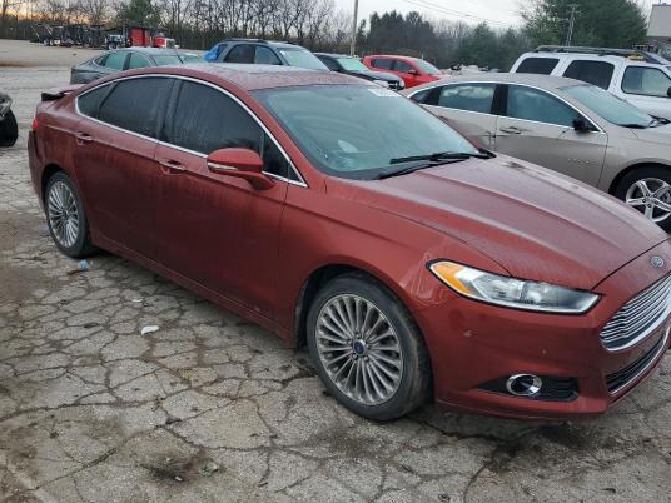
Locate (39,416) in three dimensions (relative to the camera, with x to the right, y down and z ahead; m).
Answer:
(-1.44, 0.80, 3.14)

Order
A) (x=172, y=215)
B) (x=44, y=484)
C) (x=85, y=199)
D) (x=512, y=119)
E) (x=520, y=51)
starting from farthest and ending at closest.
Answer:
(x=520, y=51)
(x=512, y=119)
(x=85, y=199)
(x=172, y=215)
(x=44, y=484)

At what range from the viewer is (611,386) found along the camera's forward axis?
2913 mm

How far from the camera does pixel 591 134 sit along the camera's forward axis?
693cm

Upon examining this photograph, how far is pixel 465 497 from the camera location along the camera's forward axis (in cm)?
275

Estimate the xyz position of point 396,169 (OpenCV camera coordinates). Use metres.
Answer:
(0.33, -0.45, 3.54)

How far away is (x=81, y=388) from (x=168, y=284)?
152cm

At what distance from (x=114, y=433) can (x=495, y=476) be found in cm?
175

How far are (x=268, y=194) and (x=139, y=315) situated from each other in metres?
1.46

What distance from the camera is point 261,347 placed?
13.0ft

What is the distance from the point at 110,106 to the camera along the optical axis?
469 cm

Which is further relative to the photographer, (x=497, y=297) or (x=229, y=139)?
(x=229, y=139)

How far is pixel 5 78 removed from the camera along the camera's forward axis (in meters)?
22.9

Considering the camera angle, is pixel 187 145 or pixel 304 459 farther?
pixel 187 145

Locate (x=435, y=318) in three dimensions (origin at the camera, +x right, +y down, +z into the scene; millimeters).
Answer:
(429, 288, 2814)

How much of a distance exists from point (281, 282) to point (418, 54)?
212ft

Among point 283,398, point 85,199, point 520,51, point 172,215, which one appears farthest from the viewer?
point 520,51

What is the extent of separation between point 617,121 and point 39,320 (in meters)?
6.05

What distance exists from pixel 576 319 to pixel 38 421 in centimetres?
251

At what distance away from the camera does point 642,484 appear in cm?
289

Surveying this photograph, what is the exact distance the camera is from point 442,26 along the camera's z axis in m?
79.7

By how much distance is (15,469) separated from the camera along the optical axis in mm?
2748

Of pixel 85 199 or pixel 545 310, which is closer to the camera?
pixel 545 310
